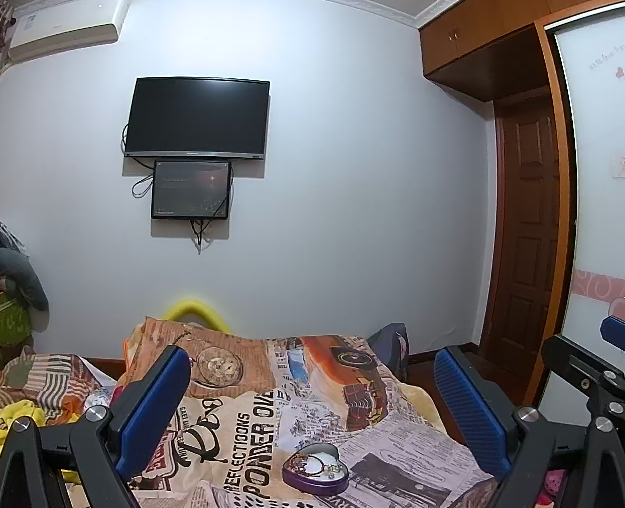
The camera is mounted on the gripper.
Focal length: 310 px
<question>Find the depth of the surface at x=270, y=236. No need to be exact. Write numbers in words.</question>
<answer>Five feet.</answer>
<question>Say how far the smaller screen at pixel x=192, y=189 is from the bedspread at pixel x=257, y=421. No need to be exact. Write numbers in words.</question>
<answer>Four feet.</answer>
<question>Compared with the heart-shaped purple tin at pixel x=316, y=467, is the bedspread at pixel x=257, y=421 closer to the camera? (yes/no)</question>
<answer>No.</answer>
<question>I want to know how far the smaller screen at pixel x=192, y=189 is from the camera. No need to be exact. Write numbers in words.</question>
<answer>Five feet.</answer>
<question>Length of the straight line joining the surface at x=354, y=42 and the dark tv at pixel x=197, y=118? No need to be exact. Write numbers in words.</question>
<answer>Four feet.</answer>
